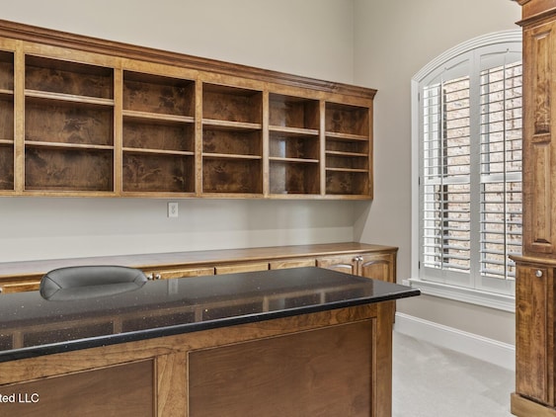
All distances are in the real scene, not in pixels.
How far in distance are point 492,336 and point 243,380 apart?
276 cm

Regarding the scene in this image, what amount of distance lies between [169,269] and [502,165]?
2.66m

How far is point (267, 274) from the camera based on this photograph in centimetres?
209

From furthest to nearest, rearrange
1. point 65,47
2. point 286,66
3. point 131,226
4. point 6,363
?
point 286,66 → point 131,226 → point 65,47 → point 6,363

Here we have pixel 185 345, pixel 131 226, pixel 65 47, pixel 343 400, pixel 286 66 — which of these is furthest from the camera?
pixel 286 66

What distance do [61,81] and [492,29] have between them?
3.40 meters

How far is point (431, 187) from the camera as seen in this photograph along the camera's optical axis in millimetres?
3960

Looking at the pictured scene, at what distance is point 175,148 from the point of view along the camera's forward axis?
372 cm

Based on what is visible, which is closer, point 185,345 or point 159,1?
point 185,345

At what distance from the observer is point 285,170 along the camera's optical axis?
14.3 ft

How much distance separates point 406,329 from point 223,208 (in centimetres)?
212

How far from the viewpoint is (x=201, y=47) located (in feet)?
12.8

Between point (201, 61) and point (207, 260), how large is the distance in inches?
63.6

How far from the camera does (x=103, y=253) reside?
3.46m

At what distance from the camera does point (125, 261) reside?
10.5ft

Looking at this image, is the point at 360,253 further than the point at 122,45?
Yes

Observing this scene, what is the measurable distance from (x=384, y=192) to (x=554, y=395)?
94.1 inches

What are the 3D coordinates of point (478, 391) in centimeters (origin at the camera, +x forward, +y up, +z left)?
(290, -122, -134)

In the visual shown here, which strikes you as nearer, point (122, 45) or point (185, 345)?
point (185, 345)

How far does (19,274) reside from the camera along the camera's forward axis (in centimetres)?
264

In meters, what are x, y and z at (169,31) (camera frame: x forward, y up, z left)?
(3.76, 1.56, 0.96)

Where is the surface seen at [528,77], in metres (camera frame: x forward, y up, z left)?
(2.54, 0.76, -1.46)

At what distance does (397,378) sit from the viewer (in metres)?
3.08
